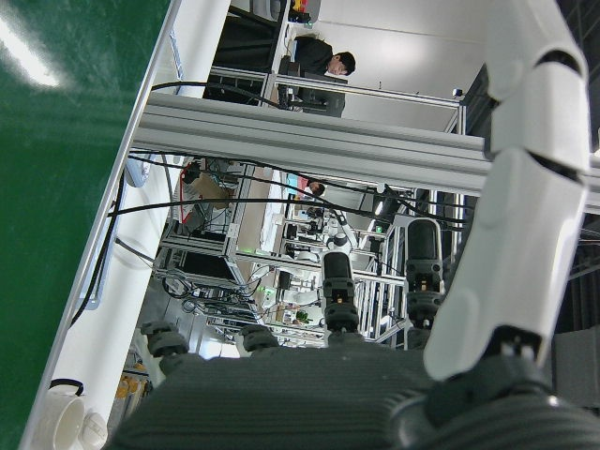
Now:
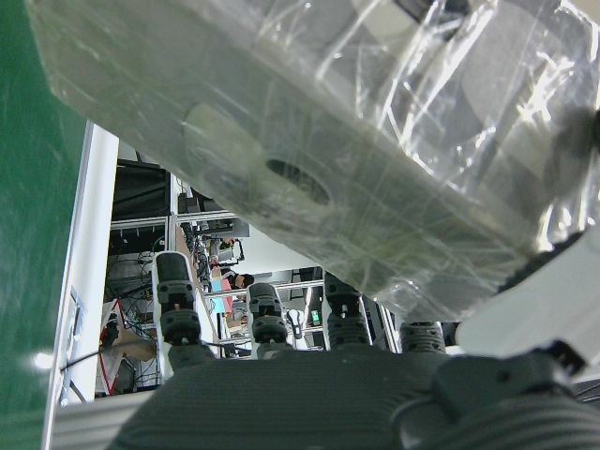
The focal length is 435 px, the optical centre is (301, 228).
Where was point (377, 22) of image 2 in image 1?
out of view
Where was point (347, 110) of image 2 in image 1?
out of view
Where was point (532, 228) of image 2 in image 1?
out of view
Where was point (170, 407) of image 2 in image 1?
on the gripper
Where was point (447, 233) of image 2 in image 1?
out of view
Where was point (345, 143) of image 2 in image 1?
out of view
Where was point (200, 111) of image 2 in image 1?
out of view
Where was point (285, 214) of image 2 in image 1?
out of view
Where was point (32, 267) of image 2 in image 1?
out of view
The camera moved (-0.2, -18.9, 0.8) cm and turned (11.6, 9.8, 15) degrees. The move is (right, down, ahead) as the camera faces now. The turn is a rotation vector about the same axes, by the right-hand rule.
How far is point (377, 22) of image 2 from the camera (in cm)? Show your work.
Same point in image 1: out of view, so can't triangulate
Depth ~ 13.7 cm
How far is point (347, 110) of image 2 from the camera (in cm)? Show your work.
Same point in image 1: out of view, so can't triangulate
Depth ~ 12.6 cm
